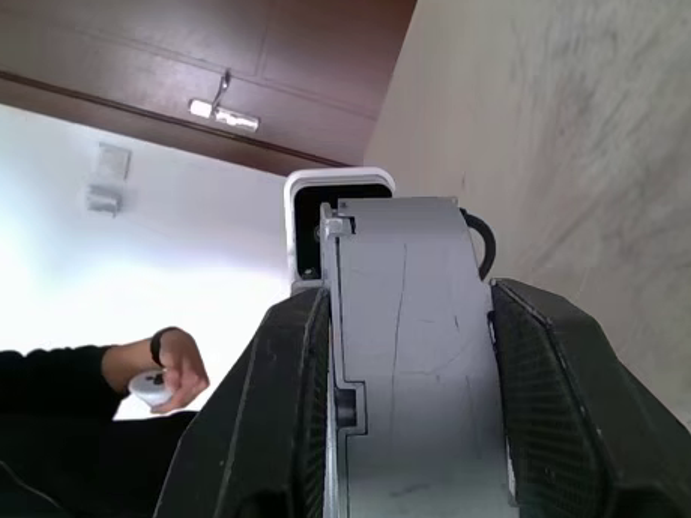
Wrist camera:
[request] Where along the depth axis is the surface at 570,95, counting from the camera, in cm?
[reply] 29.7 centimeters.
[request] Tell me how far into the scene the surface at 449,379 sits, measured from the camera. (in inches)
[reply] The camera is 3.5 inches from the surface at 449,379.
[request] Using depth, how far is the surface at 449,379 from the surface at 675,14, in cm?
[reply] The distance is about 21.5 centimeters.
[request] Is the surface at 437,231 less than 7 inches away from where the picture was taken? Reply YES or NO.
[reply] YES
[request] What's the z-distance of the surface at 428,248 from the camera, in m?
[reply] 0.099 meters or so.
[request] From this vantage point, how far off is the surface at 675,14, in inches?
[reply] The surface at 675,14 sits about 9.0 inches away.
